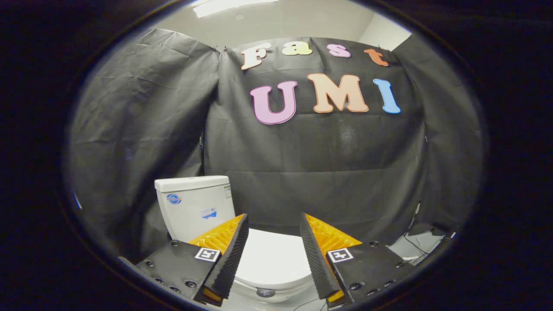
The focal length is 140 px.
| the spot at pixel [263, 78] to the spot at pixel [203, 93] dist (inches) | 16 |
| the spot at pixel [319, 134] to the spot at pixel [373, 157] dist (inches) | 14 |
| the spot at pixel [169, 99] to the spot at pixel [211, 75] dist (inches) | 16 |
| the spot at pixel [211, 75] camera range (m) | 0.76 |
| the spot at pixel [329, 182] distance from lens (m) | 0.74 |
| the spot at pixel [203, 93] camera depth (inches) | 28 |
